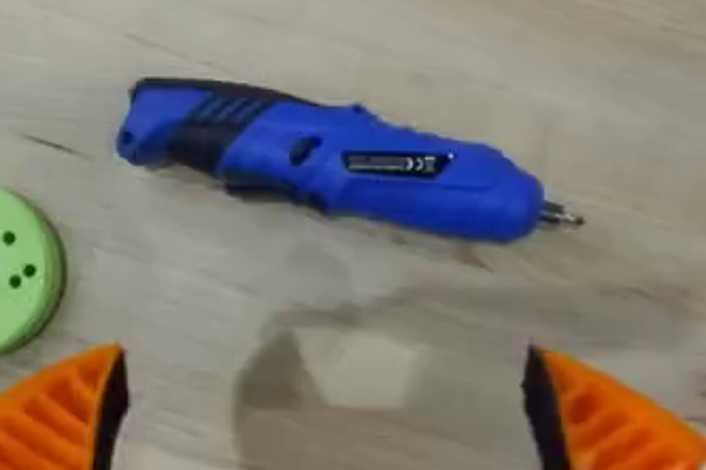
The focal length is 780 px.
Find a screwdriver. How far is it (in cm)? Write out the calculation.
Location: (337, 162)
Edge pixels: (127, 116), (546, 200)
Apparent size = sqrt((546 - 127)**2 + (200 - 116)**2) = 427 px
True size ~ 20.2 cm
Distance = focal length * true size / apparent size = 780 * 20.2 / 427 = 36.9 cm
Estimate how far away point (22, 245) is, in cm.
38.3
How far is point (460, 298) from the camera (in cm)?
40.2
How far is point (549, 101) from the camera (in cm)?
40.2
